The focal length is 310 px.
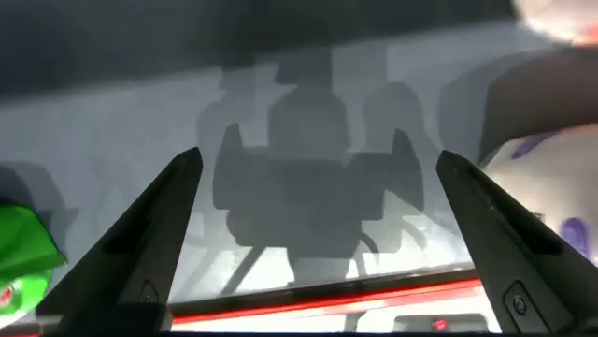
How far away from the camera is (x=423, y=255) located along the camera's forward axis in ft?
0.567

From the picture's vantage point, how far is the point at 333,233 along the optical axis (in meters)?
0.175

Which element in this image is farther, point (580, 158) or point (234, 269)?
point (234, 269)

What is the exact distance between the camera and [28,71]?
7.41 inches

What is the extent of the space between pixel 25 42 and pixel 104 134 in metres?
0.077

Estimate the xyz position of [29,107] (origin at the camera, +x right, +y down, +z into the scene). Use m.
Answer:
(-0.163, -0.039, 0.187)

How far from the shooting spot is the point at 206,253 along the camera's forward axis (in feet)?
0.575

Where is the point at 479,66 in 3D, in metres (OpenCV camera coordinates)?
(0.106, -0.062, 0.181)

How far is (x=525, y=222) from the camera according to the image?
0.085 metres

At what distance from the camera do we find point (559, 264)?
7.4cm

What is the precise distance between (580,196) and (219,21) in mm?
193

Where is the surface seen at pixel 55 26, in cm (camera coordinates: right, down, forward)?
(-15.0, -8.9, 18.9)

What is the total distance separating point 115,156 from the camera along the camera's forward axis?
18.2 centimetres

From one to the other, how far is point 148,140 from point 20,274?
93mm

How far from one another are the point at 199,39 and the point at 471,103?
0.542 feet

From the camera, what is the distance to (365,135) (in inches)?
7.06

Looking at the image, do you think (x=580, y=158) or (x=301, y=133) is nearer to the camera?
(x=580, y=158)

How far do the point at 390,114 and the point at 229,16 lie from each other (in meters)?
0.113

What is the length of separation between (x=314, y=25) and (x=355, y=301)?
0.530 ft

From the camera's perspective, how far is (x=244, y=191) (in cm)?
17.8

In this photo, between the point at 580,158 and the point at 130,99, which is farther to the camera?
the point at 130,99
